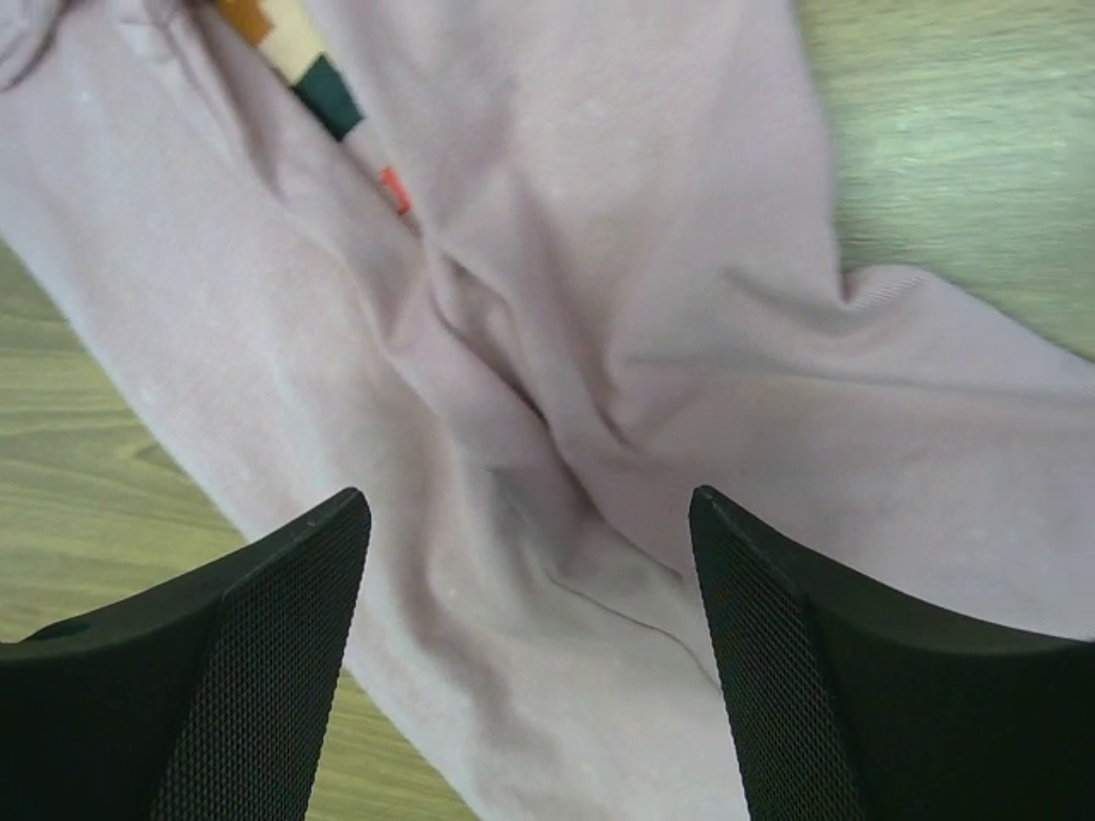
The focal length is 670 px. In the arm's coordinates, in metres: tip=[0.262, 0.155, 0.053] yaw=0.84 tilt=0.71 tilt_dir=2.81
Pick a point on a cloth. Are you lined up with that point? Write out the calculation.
Cloth: at (613, 324)
Where the gripper would land, going straight down: (576, 452)
Gap right in the picture ≈ 0.010 m
Gap up in the picture ≈ 0.036 m
Picture right, in the arm's axes = (cos(yaw), sin(yaw)) = (cos(0.84), sin(0.84)) = (0.667, 0.745)
Picture up, in the arm's axes = (-sin(yaw), cos(yaw)) = (-0.745, 0.667)
Move = gap right · picture right + gap up · picture up = 0.010 · (0.667, 0.745) + 0.036 · (-0.745, 0.667) = (-0.020, 0.031) m
Target = tip + move = (0.262, 0.155) + (-0.020, 0.031) = (0.242, 0.186) m
Length of the move = √((-0.020)² + 0.031²) = 0.037 m
Lined up (within 0.02 m)? 0.037 ≥ 0.02, so no
